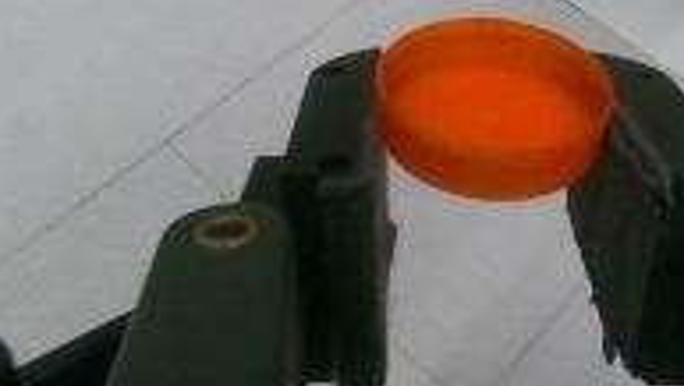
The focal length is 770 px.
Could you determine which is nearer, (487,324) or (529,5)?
(487,324)

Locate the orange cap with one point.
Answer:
(494, 108)

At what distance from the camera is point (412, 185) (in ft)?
0.57

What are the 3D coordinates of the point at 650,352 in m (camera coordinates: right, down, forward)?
(0.035, 0.018, 0.084)

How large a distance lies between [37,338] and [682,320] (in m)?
0.12

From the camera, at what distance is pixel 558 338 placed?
0.15m

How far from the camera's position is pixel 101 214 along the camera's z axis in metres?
0.17

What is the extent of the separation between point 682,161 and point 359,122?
36 mm

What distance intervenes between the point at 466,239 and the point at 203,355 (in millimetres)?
110

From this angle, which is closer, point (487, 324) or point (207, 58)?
point (487, 324)

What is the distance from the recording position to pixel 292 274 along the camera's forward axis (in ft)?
0.24

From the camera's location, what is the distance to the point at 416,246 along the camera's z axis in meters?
0.17

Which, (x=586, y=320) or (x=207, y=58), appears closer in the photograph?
(x=586, y=320)

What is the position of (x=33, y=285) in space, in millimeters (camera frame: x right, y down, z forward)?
(-62, 19, 165)

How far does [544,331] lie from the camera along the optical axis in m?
0.15

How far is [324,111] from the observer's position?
9.3 cm

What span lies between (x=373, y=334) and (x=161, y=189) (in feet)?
0.34

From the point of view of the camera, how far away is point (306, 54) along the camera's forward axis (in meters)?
0.20
